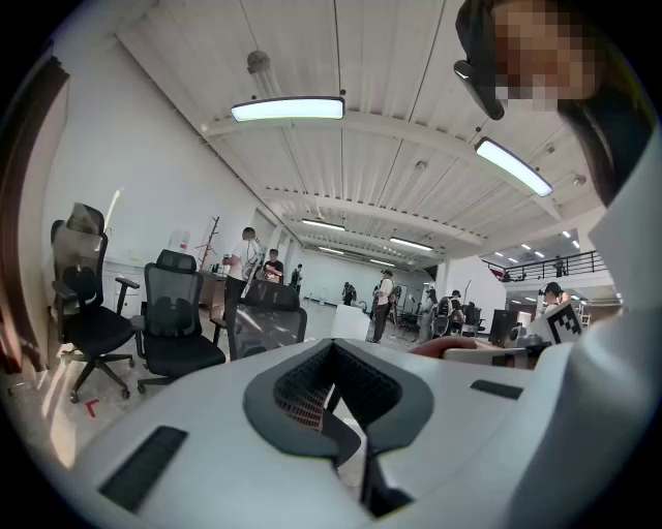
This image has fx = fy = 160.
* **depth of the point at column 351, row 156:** 6.7 ft
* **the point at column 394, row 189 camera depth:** 8.2 ft
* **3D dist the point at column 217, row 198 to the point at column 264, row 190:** 4.2 ft
